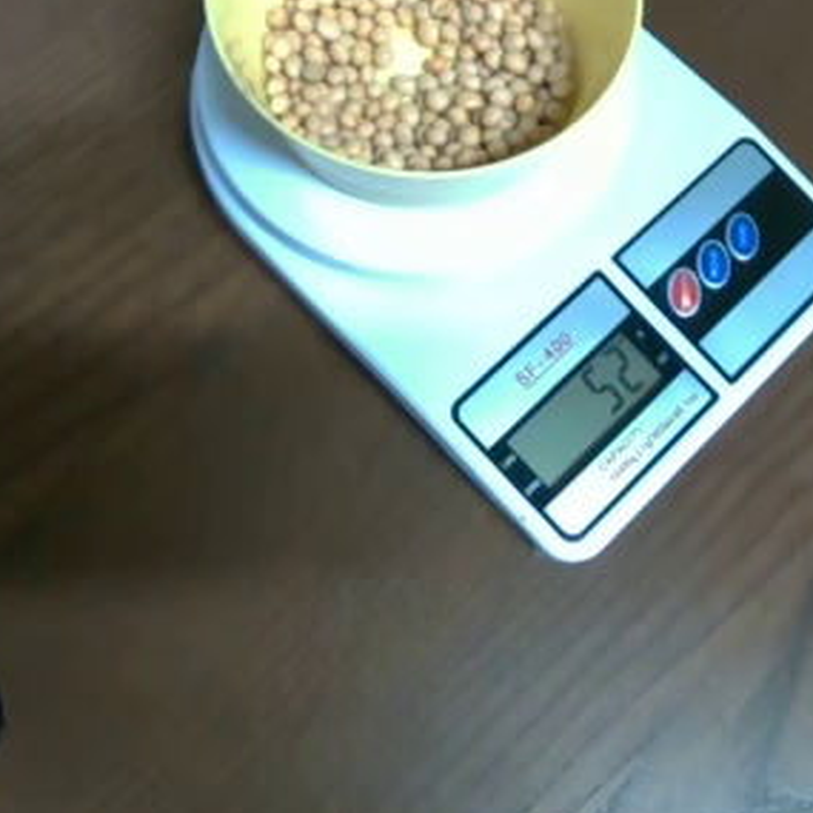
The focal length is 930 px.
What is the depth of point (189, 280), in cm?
30.9
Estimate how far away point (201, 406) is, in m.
0.296
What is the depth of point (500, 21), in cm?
28.9
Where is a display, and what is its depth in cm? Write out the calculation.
Position in the image: (606, 389)
Edges: (528, 463), (641, 355)
Size in pixels = √((641 − 528)² + (463 − 355)²) = 156 px
Actual size ≈ 5.0 cm
Distance = focal length × actual size ÷ size in pixels = 930 × 5.0 ÷ 156 = 29.8 cm
